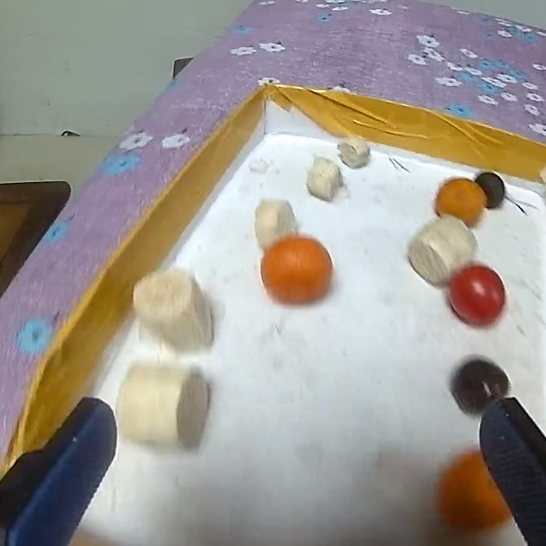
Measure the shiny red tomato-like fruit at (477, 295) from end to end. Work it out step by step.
Actual size: about 2.9 cm
Edges: (456, 317), (498, 275)
Size in pixels = sqrt((498 - 456)^2 + (317 - 275)^2) = 59 px
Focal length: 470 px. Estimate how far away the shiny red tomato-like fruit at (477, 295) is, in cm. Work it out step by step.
Depth = focal length * actual size / size in pixels = 470 * 2.9 / 59 = 23.1 cm
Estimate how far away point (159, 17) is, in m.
1.275
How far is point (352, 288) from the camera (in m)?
0.247
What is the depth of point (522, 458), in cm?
8.2
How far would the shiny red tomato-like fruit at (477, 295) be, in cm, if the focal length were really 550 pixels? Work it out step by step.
Depth = focal length * actual size / size in pixels = 550 * 2.9 / 59 = 27.0 cm
